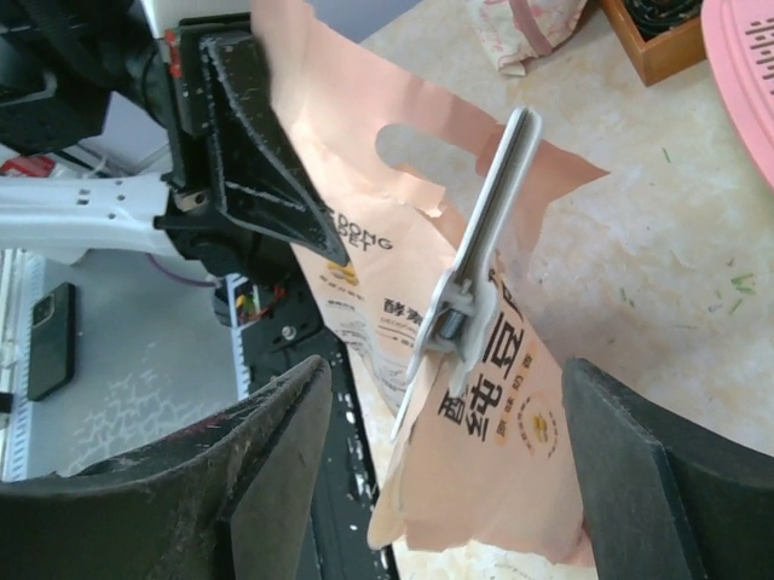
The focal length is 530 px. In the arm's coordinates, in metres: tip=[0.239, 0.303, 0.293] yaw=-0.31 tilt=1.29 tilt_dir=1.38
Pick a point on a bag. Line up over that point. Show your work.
Bag: at (405, 230)
Going straight down, the gripper lands at: (598, 458)
Offset right in the image ≈ -0.039 m
Offset up in the image ≈ 0.074 m
Image right, in the arm's axes = (cos(yaw), sin(yaw)) = (cos(-0.31), sin(-0.31)) = (0.952, -0.305)
Image up, in the arm's axes = (-sin(yaw), cos(yaw)) = (0.305, 0.952)
Move = offset right × image right + offset up × image up = -0.039 × (0.952, -0.305) + 0.074 × (0.305, 0.952) = (-0.015, 0.082) m
Target = tip + move = (0.239, 0.303) + (-0.015, 0.082) = (0.224, 0.385) m
Length of the move = √((-0.015)² + 0.082²) = 0.083 m
Lined up before the move (within 0.02 m)? 0.083 ≥ 0.02, so no
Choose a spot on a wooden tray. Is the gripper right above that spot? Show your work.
Wooden tray: at (662, 57)
Going straight down, the gripper lands at: (598, 458)
Offset right in the image ≈ 0.091 m
Offset up in the image ≈ 0.322 m
Image right, in the arm's axes = (cos(yaw), sin(yaw)) = (cos(-0.31), sin(-0.31)) = (0.952, -0.305)
Image up, in the arm's axes = (-sin(yaw), cos(yaw)) = (0.305, 0.952)
Move = offset right × image right + offset up × image up = 0.091 × (0.952, -0.305) + 0.322 × (0.305, 0.952) = (0.185, 0.279) m
Target = tip + move = (0.239, 0.303) + (0.185, 0.279) = (0.424, 0.582) m
Length of the move = √(0.185² + 0.279²) = 0.335 m
Lined up (within 0.02 m)? 0.335 ≥ 0.02, so no
